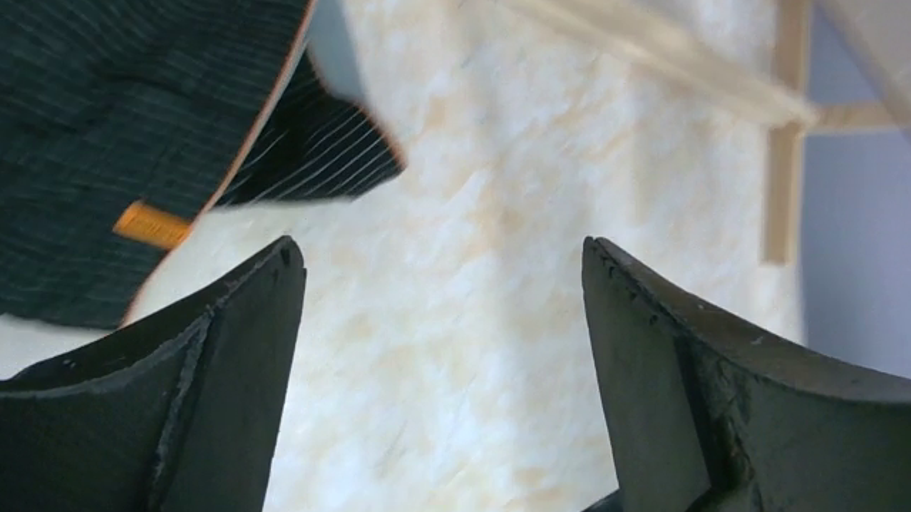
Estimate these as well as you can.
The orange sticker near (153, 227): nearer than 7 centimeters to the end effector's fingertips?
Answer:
no
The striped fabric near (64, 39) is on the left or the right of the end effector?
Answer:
Easy: left.
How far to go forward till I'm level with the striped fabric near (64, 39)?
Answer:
Roughly 9 centimeters ahead of the tips.
